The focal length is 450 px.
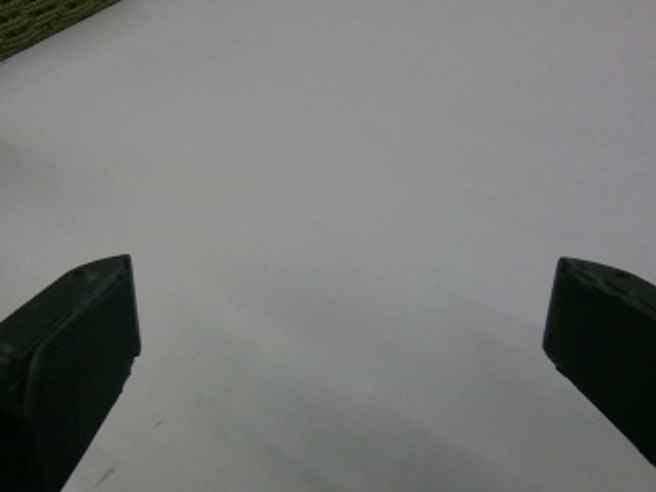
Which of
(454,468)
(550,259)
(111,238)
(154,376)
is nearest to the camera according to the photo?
(454,468)

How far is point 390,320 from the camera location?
0.150 m

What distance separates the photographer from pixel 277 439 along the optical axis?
0.126m

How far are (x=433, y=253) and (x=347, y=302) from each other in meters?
0.038

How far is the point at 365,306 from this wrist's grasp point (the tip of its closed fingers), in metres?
0.045

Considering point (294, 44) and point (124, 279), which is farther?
point (294, 44)

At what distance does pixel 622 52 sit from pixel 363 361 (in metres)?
0.233

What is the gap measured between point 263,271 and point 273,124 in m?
0.098

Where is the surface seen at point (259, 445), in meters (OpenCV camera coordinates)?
(-0.020, 0.057, 0.126)

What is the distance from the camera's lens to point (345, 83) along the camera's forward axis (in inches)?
9.99

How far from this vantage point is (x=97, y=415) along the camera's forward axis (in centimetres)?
6.7

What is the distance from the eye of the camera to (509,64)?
252 mm

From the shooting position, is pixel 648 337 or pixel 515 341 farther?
pixel 515 341

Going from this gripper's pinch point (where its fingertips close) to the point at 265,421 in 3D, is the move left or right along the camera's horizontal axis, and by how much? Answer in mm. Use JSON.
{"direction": "left", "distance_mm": 20}

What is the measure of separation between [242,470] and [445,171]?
0.142 metres

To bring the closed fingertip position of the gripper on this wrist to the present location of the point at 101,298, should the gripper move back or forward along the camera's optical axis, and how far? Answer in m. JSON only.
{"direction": "back", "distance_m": 0.046}

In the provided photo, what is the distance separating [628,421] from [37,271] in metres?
0.196

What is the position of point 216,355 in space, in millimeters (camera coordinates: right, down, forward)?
(-37, 36, 145)

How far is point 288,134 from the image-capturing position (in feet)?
0.738

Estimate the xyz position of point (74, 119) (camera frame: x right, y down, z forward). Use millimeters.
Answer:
(-149, -74, 252)

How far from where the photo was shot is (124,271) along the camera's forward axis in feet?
0.242

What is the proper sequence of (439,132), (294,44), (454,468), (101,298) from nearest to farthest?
1. (101,298)
2. (454,468)
3. (439,132)
4. (294,44)

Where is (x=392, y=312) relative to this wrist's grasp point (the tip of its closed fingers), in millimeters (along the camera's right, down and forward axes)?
(20, 16, 39)

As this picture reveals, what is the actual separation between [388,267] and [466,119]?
0.100 metres

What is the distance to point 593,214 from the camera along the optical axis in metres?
0.175

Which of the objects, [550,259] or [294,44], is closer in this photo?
[550,259]

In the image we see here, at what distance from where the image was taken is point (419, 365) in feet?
0.456
